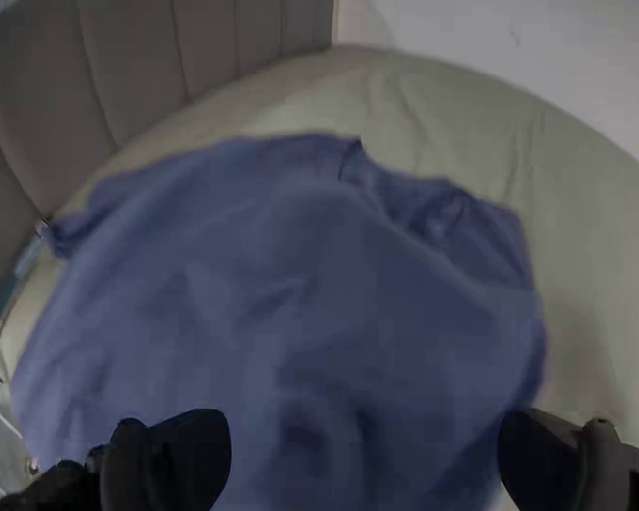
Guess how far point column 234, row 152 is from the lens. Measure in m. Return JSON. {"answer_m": 0.259}
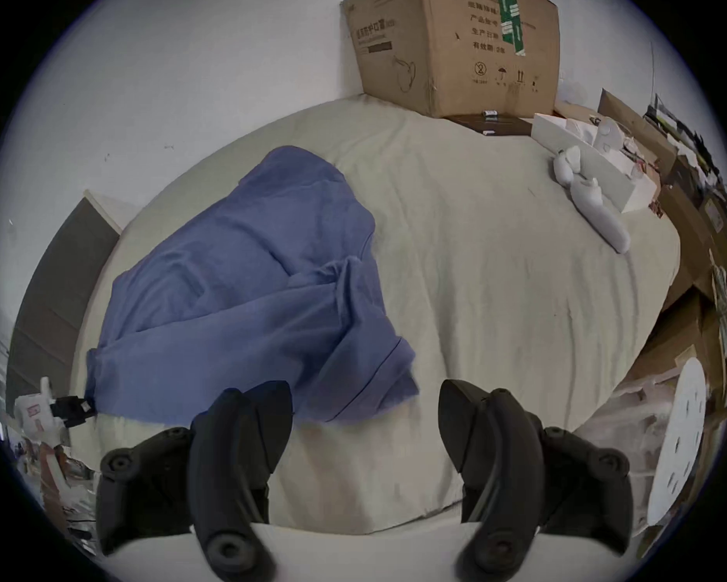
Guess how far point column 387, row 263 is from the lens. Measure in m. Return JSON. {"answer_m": 0.205}
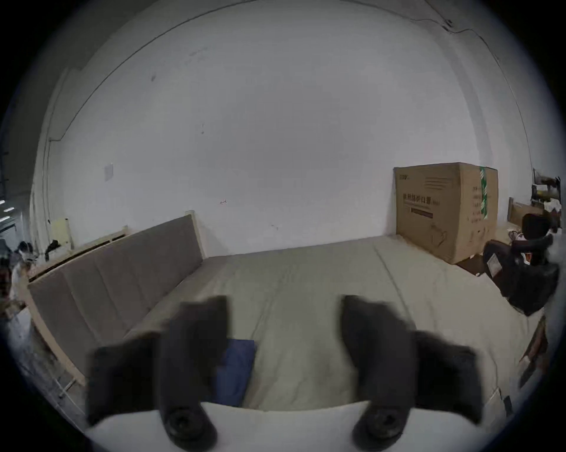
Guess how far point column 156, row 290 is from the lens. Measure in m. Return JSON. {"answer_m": 0.640}
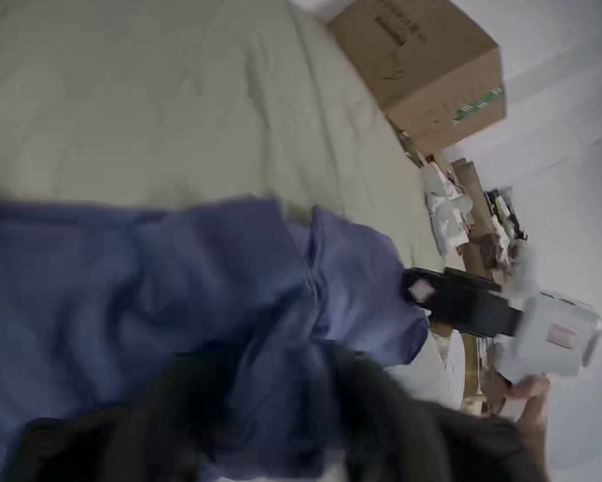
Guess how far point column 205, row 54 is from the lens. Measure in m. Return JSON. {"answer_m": 0.202}
